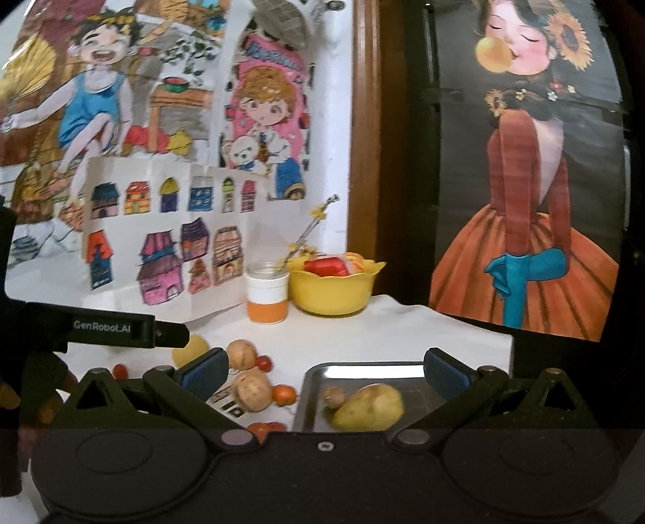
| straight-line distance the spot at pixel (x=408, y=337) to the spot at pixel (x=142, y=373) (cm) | 44.5 |
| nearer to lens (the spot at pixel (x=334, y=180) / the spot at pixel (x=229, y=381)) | spot at pixel (x=229, y=381) |
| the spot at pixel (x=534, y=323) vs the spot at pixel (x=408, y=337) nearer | spot at pixel (x=408, y=337) |
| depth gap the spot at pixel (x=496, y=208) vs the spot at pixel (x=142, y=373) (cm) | 37.3 |
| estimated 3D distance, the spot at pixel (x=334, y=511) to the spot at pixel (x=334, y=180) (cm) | 76.1 |
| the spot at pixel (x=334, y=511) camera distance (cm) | 3.7 |
